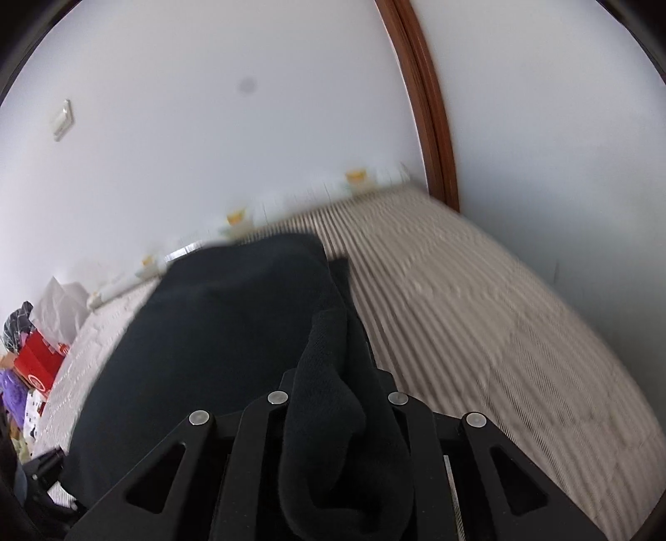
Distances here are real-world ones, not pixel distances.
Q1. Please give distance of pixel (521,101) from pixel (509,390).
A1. roughly 372 mm

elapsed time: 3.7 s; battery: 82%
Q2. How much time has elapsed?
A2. The elapsed time is 3.7 s.

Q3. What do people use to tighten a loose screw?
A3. A screwdriver

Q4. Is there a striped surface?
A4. Yes, there is.

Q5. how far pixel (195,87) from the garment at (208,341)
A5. roughly 481 mm

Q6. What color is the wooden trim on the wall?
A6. Reddish brown

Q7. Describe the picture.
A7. A gripper holds a piece of dark fabric above a bed-like surface with a striped cover, with pale walls behind and some bags and clutter off to the left.

